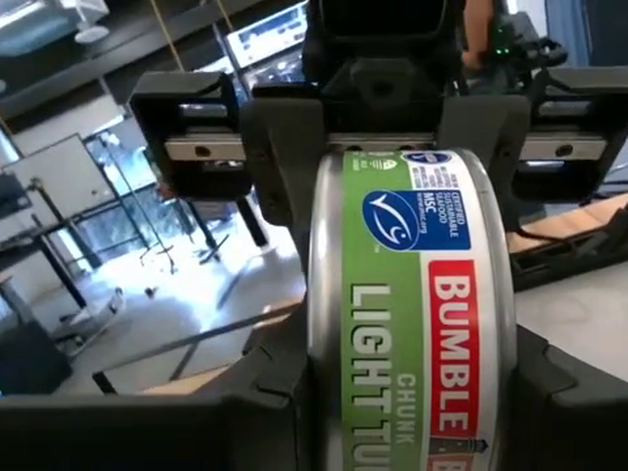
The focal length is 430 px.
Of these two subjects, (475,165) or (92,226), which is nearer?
(475,165)

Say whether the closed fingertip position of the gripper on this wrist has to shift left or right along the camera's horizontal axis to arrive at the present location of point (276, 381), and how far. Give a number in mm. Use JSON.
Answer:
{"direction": "left", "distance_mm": 24}

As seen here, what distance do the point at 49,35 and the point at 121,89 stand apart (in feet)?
2.44

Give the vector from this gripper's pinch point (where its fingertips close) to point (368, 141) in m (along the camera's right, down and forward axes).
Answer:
(0.002, -0.055, 0.050)

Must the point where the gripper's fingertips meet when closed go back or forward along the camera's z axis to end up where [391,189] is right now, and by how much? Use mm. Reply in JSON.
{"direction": "back", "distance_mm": 33}

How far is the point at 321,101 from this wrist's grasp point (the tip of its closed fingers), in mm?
83

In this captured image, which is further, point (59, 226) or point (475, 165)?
point (59, 226)

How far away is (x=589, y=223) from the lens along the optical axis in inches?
21.88

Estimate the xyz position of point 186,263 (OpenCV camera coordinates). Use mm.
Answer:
(-1260, 282, 4330)

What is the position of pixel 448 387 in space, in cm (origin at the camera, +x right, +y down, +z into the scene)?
(2.0, 2.3, 6.1)

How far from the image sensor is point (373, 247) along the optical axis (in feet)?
0.23

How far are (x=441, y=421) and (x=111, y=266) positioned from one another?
471.7cm

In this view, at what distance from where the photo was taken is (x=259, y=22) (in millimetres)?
3884

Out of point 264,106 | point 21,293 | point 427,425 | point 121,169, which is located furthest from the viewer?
point 121,169

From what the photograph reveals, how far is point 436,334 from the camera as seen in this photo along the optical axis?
6.3 cm

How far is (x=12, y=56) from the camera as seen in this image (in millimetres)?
4148

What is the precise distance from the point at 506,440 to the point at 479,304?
0.96 inches

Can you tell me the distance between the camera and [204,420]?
0.04 metres

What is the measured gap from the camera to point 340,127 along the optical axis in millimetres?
160

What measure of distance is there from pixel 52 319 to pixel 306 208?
14.060 feet

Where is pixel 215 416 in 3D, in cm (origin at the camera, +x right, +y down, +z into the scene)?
(-0.8, 1.5, 3.6)

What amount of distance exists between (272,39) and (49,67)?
2.13 m

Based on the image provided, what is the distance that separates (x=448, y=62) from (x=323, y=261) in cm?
12.1

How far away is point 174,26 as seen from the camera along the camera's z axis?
3.94 meters

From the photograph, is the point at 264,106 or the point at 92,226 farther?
the point at 92,226

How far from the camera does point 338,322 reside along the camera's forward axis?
0.07 m

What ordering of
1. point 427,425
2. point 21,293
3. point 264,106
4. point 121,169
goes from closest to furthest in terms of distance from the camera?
point 427,425
point 264,106
point 21,293
point 121,169
